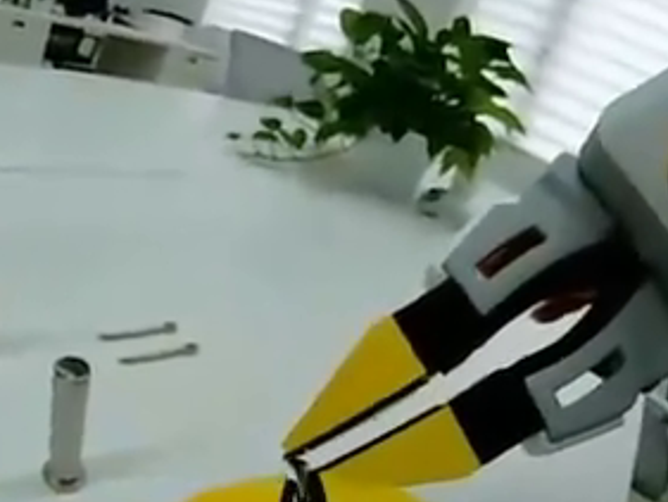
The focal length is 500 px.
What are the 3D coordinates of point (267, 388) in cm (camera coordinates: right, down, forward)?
(-3.9, 8.3, 29.2)

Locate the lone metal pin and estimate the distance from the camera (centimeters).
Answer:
(65,424), 15.9 centimeters

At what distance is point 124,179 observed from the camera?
0.507 meters

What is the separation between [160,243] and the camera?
405mm

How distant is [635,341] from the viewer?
13.4 cm

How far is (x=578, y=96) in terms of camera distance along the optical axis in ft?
7.324

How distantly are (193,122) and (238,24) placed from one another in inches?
125.55

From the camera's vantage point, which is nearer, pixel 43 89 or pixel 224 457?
pixel 224 457

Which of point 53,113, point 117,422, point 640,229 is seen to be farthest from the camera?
point 53,113

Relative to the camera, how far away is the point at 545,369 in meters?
0.134

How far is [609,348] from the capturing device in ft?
0.443

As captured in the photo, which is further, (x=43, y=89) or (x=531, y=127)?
(x=531, y=127)

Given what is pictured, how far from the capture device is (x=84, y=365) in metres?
0.160

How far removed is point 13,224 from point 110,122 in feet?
1.336

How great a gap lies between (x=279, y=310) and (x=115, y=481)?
0.693 ft

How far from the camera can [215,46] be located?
337.5 cm

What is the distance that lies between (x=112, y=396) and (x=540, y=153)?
2.501 meters

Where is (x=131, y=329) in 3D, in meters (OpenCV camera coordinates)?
(-0.123, 0.048, 0.289)
